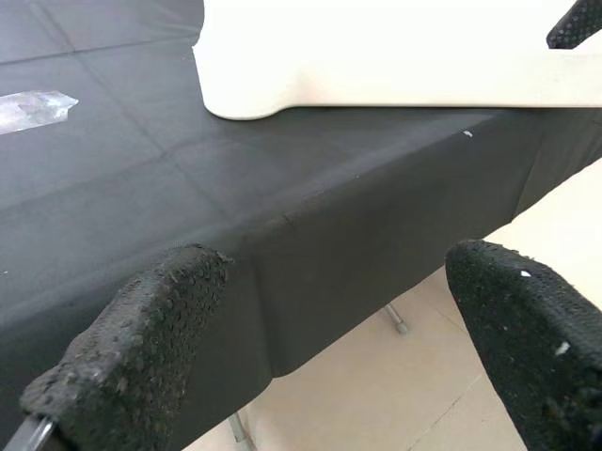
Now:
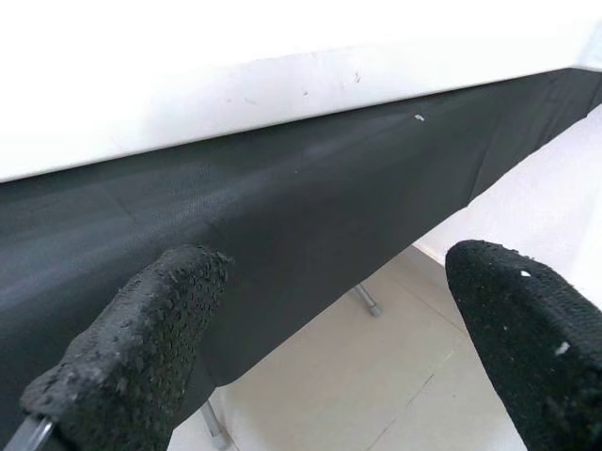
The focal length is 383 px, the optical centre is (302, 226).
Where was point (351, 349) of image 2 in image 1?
[377, 366]
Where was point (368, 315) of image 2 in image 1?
[395, 332]
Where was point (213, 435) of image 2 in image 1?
[238, 441]
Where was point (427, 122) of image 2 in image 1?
[470, 143]
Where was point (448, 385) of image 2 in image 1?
[475, 409]
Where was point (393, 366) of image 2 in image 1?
[419, 386]
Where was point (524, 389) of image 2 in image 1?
on the gripper
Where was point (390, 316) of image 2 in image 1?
[418, 334]
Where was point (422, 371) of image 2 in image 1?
[449, 393]
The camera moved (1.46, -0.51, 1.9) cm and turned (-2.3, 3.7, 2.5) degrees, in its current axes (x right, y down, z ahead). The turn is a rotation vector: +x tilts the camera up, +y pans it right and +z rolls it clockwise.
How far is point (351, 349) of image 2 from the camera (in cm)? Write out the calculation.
Match in image 1: (377, 366)
Lens distortion: small
Corrected for the turn = (377, 366) rotated by (2.3, -3.7, -2.5) degrees = (356, 345)
Disparity in x = 356 - 351 = 5 px, too small to triangulate
Estimated depth ≈ 85.2 cm
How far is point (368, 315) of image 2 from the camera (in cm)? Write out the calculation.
Match in image 1: (395, 332)
Lens distortion: small
Corrected for the turn = (395, 332) rotated by (2.3, -3.7, -2.5) degrees = (372, 311)
Disparity in x = 372 - 368 = 4 px, too small to triangulate
Estimated depth ≈ 91.0 cm
